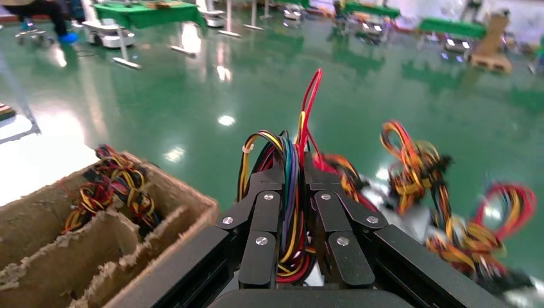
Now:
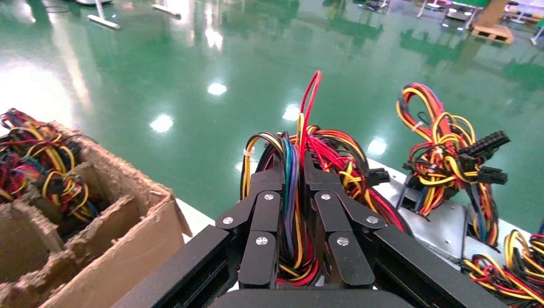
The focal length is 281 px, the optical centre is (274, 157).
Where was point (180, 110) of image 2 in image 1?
[193, 139]
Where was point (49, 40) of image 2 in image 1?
[78, 80]
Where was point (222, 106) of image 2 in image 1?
[232, 135]
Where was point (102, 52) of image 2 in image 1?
[126, 90]
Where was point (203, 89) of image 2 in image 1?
[214, 121]
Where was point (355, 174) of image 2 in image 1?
[348, 185]
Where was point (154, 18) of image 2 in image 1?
[170, 58]
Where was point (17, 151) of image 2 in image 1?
[105, 174]
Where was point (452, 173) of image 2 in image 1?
[415, 184]
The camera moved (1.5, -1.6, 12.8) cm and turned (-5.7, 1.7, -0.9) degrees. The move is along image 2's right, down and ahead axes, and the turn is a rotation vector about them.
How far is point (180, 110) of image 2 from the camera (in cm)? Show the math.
In image 1: (193, 139)
Lens distortion: small
With the camera's turn undone = (193, 139) rotated by (5.7, -1.7, 0.9) degrees = (183, 109)
Parallax in x = 183 - 180 = 3 px, too small to triangulate
Depth ≈ 208.0 cm
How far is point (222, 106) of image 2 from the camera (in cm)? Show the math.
In image 1: (232, 135)
Lens distortion: small
With the camera's turn undone = (232, 135) rotated by (5.7, -1.7, 0.9) degrees = (223, 106)
Parallax in x = 223 - 222 = 1 px, too small to triangulate
Depth ≈ 218.5 cm
